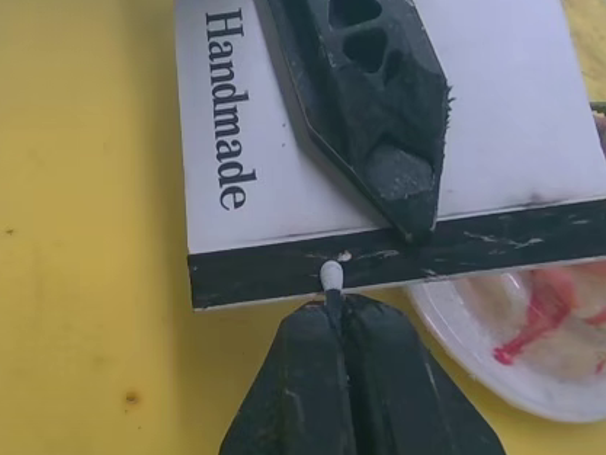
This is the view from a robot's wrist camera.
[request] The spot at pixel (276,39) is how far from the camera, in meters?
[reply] 0.124m
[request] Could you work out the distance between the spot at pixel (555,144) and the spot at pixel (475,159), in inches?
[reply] 0.7in
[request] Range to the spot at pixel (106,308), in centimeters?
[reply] 16.0cm
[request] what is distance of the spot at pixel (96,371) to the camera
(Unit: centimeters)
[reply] 14.9cm
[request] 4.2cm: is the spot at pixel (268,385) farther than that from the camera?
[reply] yes
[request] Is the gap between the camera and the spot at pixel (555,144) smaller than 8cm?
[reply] no
